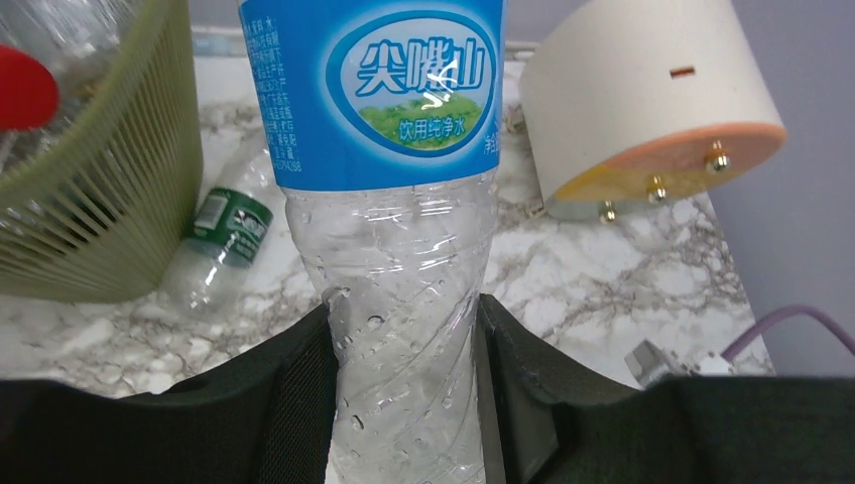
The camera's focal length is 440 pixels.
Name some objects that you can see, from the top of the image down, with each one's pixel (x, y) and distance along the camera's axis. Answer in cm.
- white cylindrical device: [628, 105], 39.9 cm
- green plastic basket: [100, 216], 21.6 cm

